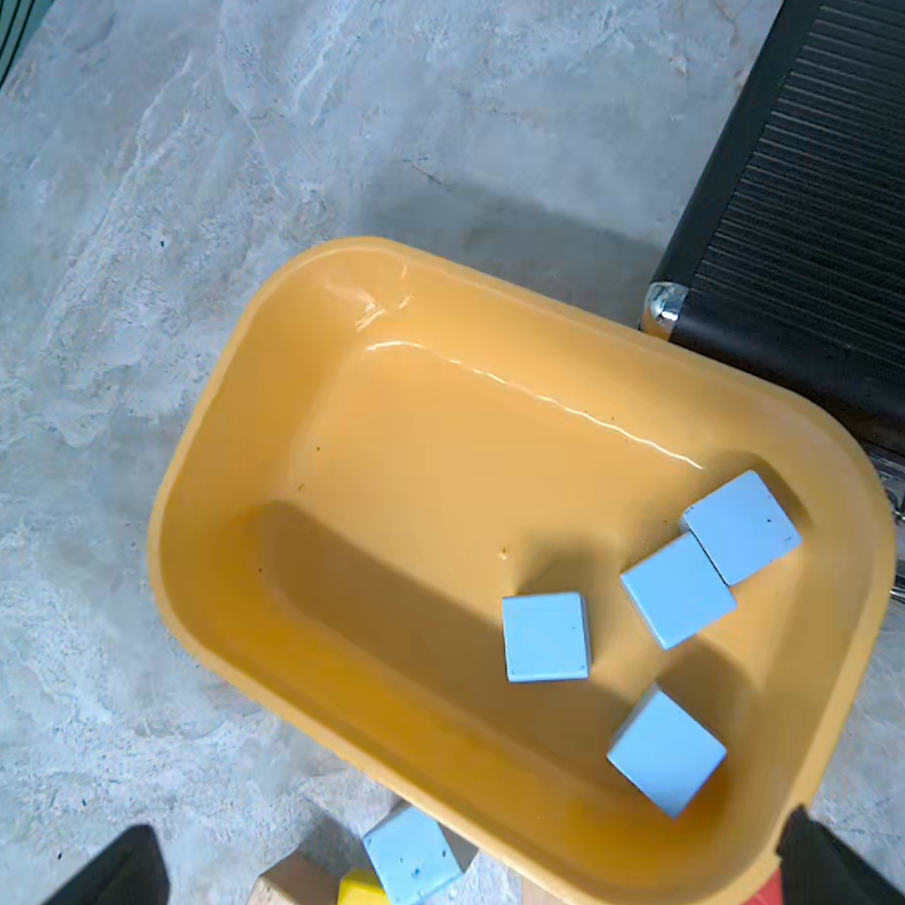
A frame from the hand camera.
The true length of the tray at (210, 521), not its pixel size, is 9.6 inches.
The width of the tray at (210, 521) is 6.4 inches.
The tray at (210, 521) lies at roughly 10.8 inches from the camera.
